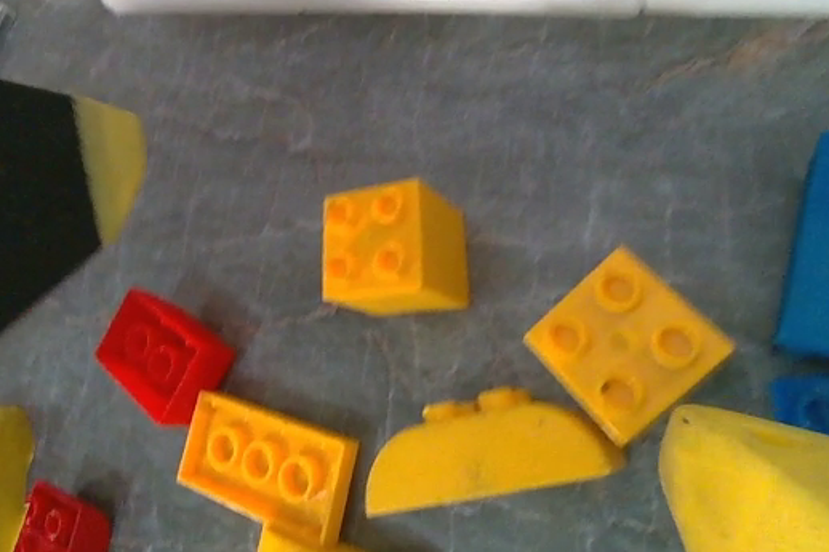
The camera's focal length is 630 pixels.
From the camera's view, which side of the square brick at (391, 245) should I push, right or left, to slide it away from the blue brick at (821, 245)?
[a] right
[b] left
a
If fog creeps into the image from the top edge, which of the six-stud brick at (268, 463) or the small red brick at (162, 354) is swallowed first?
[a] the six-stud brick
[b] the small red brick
b
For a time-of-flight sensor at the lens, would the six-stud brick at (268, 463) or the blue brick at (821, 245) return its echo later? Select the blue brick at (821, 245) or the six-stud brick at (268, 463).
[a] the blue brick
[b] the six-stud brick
b
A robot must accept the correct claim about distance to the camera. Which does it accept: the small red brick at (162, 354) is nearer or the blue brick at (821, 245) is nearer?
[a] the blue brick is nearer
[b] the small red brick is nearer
a
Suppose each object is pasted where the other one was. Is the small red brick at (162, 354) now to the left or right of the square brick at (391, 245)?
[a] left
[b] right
b
